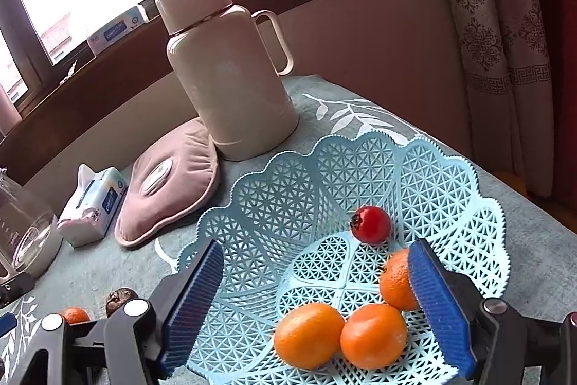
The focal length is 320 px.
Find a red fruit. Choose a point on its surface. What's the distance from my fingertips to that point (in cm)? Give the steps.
Where the fingertips would meet: at (315, 250), depth: about 12.9 cm
Red fruit: at (372, 221), depth: about 22.1 cm
Ahead = object depth - fingertip depth = 22.1 - 12.9 = 9.2 cm
Right of the fingertips: about 4.1 cm
Down from the fingertips: about 0.5 cm
Total distance = sqrt(ahead^2 + right^2 + down^2) = sqrt(9.2^2 + 4.1^2 + 0.5^2) = 10.1 cm
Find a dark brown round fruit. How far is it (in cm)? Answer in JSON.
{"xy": [114, 296], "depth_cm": 25.3}
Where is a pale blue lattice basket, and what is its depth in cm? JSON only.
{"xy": [291, 251], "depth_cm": 25.4}
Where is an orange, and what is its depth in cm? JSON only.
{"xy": [306, 337], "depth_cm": 15.8}
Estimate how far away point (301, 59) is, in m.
0.669
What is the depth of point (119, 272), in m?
0.309
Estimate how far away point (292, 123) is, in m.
0.422
